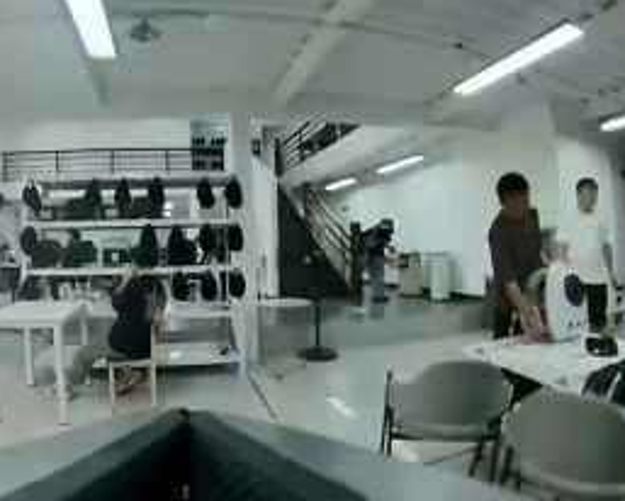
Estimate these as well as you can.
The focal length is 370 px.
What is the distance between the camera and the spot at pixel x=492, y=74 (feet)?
9.7

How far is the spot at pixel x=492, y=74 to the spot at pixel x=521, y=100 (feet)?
6.6

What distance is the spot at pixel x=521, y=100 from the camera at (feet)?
14.8

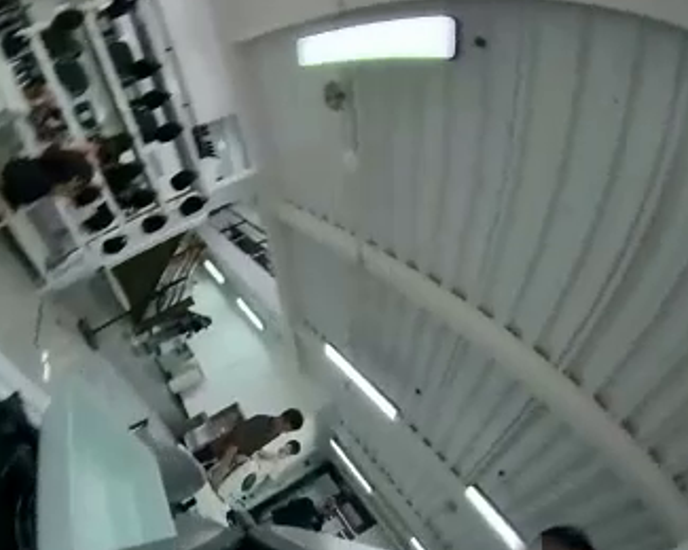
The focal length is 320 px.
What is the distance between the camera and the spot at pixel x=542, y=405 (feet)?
7.1

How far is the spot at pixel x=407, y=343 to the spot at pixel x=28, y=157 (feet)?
11.8

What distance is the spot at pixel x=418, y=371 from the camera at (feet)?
11.1

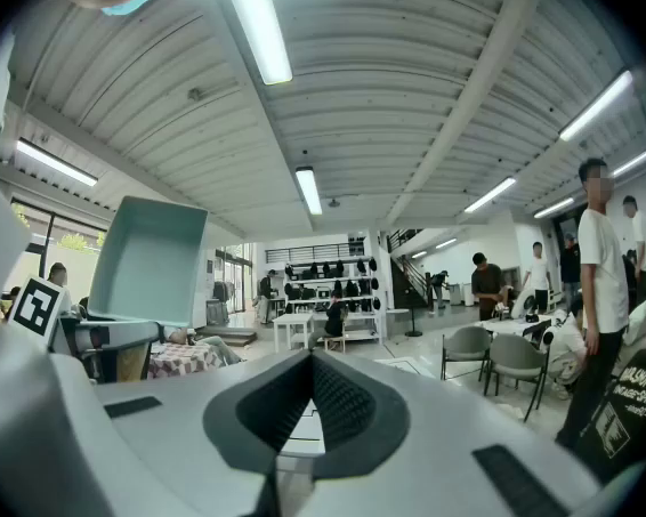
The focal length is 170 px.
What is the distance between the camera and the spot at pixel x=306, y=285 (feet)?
13.2

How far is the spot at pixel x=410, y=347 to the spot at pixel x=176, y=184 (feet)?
17.1

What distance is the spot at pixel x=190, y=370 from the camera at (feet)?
3.4

